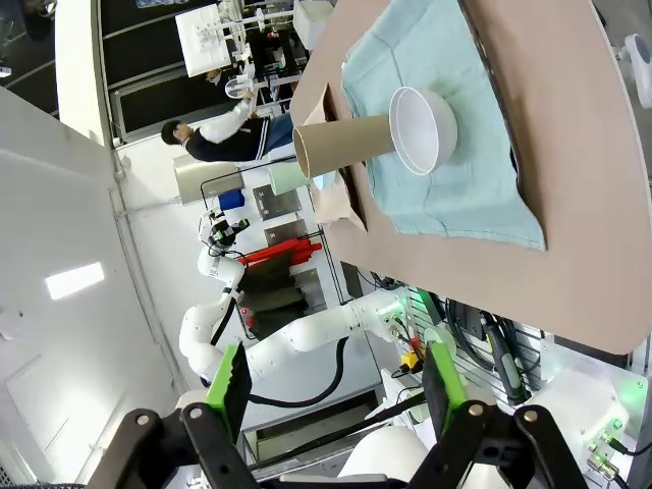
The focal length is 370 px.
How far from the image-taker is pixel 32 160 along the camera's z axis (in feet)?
6.712

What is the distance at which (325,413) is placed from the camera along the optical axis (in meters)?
4.935

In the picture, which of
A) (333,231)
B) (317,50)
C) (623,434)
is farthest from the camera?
(333,231)

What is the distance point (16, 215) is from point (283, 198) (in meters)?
3.122

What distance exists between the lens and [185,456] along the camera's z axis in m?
0.095

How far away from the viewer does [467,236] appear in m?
0.499

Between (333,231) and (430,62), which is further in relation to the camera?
(333,231)

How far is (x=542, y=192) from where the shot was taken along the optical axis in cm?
33.5

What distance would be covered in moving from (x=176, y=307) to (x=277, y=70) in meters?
3.118

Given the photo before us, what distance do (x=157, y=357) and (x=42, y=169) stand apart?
2876 mm

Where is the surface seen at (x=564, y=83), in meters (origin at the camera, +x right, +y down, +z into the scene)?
(0.211, -0.149, 0.257)

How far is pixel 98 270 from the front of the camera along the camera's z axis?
3.095 meters

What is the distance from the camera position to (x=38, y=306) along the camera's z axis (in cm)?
190.8

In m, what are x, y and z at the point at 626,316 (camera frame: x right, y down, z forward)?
(0.278, 0.061, 0.260)

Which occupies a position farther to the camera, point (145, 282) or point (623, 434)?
point (145, 282)

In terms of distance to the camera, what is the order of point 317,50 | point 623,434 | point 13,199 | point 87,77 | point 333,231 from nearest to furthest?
point 623,434 < point 317,50 < point 333,231 < point 13,199 < point 87,77

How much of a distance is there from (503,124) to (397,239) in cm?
41.1

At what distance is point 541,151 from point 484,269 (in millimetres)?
204

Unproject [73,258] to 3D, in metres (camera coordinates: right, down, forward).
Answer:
(-2.149, 0.060, 2.631)

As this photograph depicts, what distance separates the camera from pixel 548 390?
0.487 metres

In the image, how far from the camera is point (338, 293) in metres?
4.906

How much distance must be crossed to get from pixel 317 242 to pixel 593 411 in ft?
14.311
